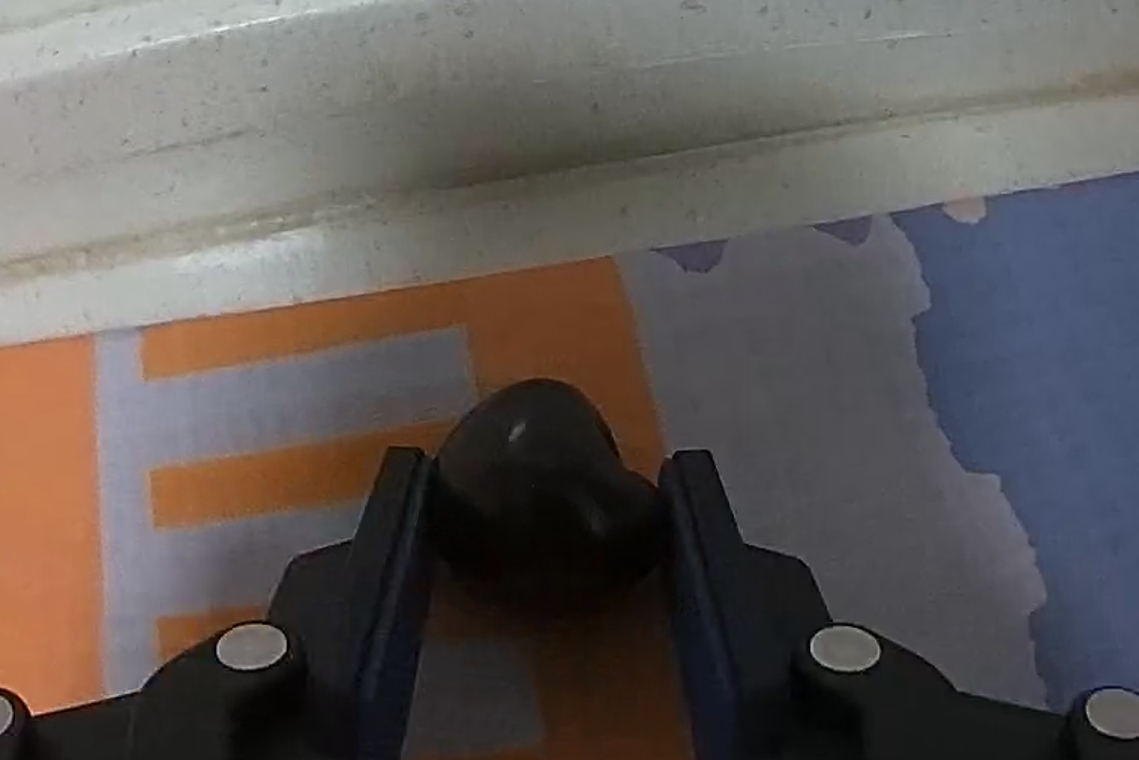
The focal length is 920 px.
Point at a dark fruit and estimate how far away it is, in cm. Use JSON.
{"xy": [543, 520], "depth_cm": 10.4}
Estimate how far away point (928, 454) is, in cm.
12.8
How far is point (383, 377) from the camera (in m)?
0.135
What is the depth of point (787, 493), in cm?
12.5
